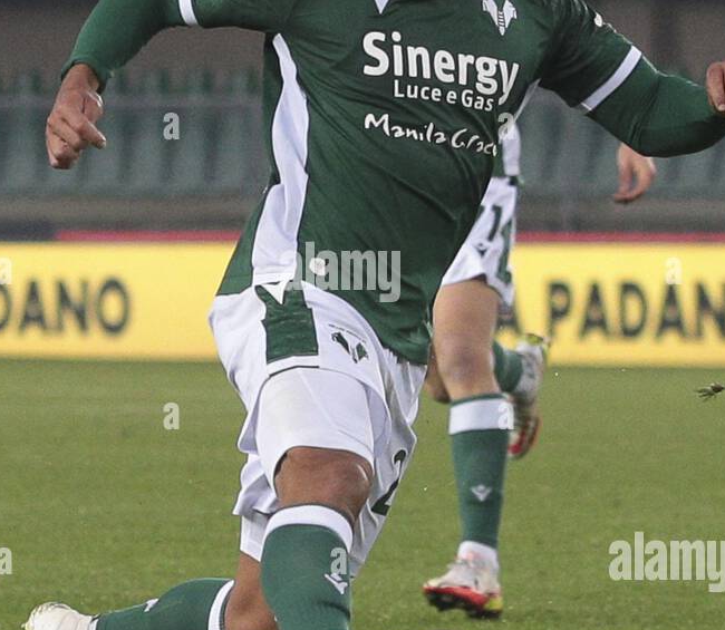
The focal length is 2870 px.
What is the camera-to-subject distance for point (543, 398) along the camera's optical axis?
638 inches

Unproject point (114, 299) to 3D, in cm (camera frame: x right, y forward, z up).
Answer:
(-167, 1935, 11)

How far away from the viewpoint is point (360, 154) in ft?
17.2

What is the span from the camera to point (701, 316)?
60.3 feet

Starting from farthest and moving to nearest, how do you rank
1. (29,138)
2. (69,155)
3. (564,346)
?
(29,138)
(564,346)
(69,155)

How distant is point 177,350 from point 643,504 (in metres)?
8.40

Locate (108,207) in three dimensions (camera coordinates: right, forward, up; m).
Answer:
(-2.04, 23.05, 0.86)

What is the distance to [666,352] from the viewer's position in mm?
18421

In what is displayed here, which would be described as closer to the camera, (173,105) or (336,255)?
(336,255)

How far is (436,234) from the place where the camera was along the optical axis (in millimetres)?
5291

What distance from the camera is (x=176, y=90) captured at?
2653 cm

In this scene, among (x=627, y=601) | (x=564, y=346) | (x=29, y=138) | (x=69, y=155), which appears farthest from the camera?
(x=29, y=138)

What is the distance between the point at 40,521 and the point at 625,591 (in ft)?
8.44

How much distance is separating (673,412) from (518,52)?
409 inches

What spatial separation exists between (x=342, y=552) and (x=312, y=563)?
64 mm

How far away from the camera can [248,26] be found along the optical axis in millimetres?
5391

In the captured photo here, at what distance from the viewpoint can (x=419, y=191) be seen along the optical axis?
5.25m

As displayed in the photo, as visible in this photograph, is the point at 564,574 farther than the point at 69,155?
Yes

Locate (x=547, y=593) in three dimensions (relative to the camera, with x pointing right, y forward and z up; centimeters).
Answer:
(56, 870, -84)

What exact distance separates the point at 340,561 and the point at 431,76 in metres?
0.96

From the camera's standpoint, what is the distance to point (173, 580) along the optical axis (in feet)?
29.0

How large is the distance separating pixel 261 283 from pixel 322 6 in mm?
531

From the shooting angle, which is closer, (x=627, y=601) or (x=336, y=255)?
(x=336, y=255)
